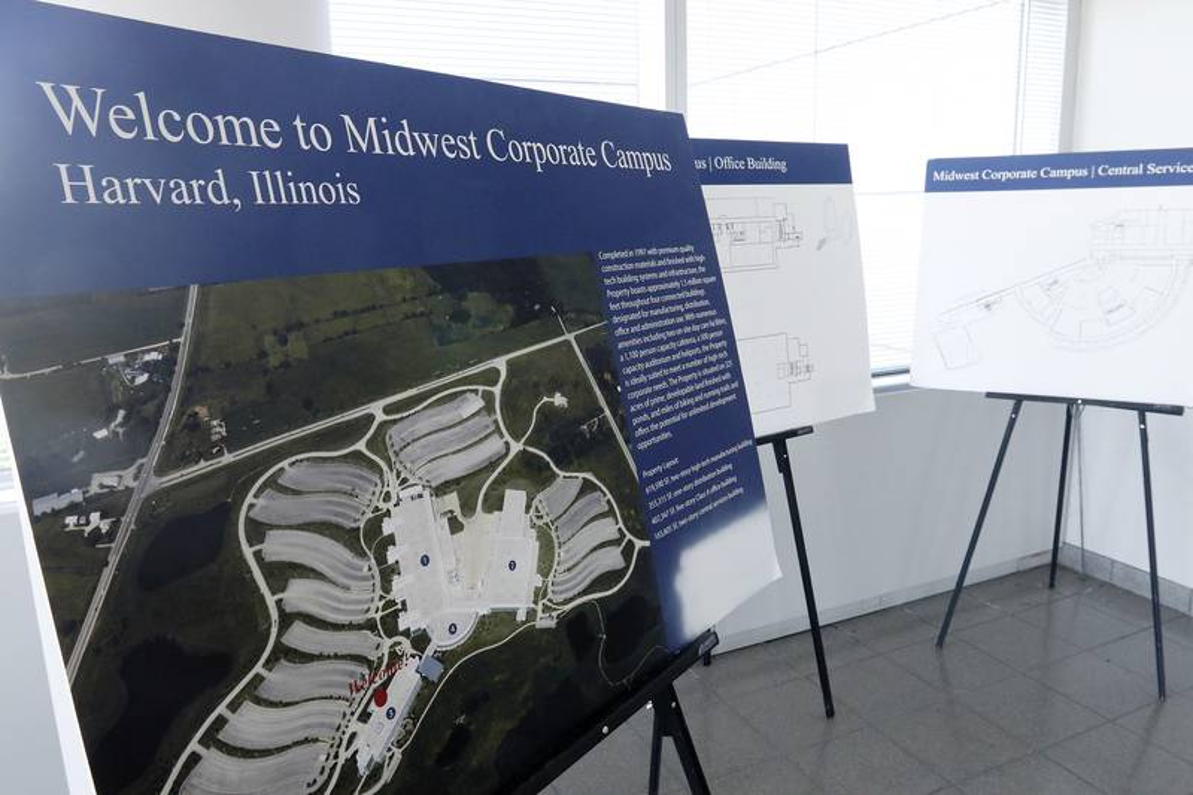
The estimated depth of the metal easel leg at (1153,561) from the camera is 9.5 ft.
